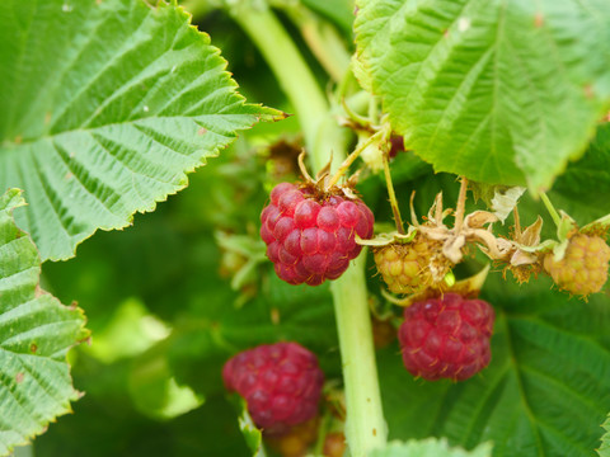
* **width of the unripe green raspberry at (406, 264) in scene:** 0.4 inches
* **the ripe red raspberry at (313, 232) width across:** 0.8 inches
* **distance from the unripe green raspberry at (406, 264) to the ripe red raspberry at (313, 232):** 0.7 inches
